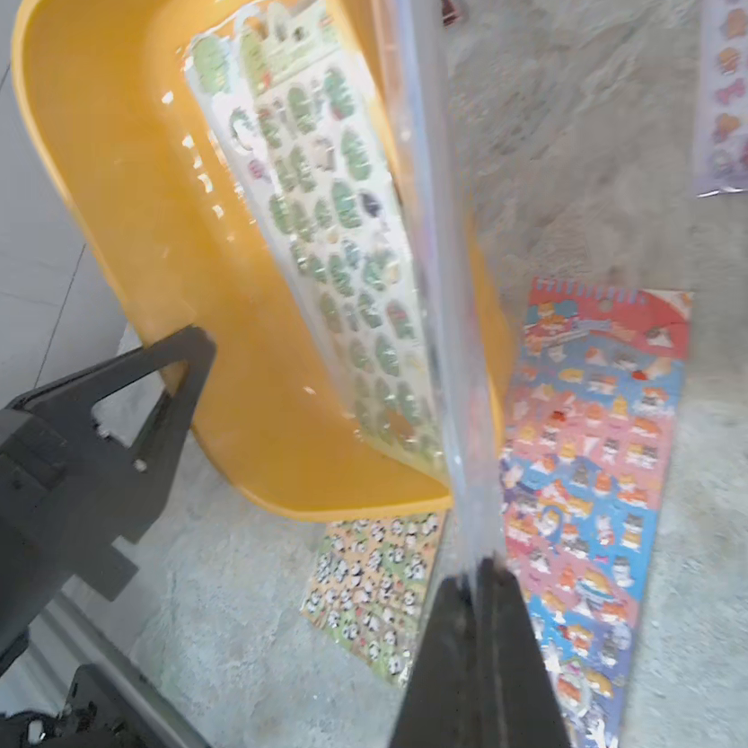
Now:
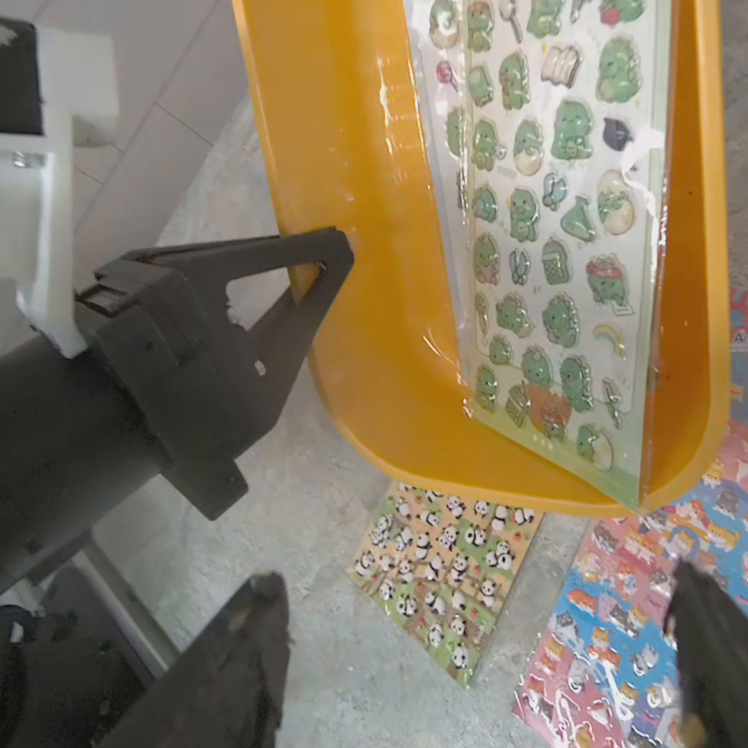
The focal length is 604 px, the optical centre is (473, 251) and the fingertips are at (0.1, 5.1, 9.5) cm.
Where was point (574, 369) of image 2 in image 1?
[404, 393]
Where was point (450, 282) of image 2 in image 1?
[313, 338]
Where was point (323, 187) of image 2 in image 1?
[170, 297]
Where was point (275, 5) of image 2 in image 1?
[87, 163]
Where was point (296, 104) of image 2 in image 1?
[130, 235]
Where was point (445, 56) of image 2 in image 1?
[253, 155]
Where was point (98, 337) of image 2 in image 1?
out of view
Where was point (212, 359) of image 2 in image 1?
[81, 476]
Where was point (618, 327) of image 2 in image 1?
[416, 355]
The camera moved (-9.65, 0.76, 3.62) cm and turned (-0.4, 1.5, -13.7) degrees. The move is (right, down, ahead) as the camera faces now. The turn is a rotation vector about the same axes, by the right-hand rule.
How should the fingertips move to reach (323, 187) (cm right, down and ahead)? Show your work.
In image 1: (170, 297)
Lens distortion: small
Corrected for the turn = (170, 297) rotated by (0.4, -1.5, 13.7) degrees = (148, 217)
Disparity in x = 148 - 323 = -175 px
Pixels from centre = 148 - 473 = -325 px
Depth = (focal length * move right - pixels from centre * move ahead) / disparity = (604 * (-9.65) - (-325) * 3.62) / (-175) = (-5828.6 - (-1176.5)) / (-175) = -4652.1 / (-175) = 26.6 cm
Right of the camera = (x - centre x) * depth / focal length = (323 - 473) * 26.6 / 604 = -6.6 cm
Down from the camera = (y - centre y) * depth / focal length = (187 - 251) * 26.6 / 604 = -2.8 cm
Offset = (right, down, depth) - fingertips = (-6.6, -2.8, 26.6) - (0.1, 5.1, 9.5) = (-6.7, -7.9, 17.1) cm
Is that point where the fingertips would close? no
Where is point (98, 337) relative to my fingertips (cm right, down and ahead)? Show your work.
In image 1: out of view, so can't triangulate
Estimated depth ≈ 16.9 cm
Right of the camera ≈ -10.5 cm
Down from the camera ≈ 2.2 cm
Offset = (right, down, depth) - fingertips = (-10.5, 2.2, 16.9) - (0.1, 5.1, 9.5) = (-10.6, -2.9, 7.4) cm
Is that point where the fingertips would close? no
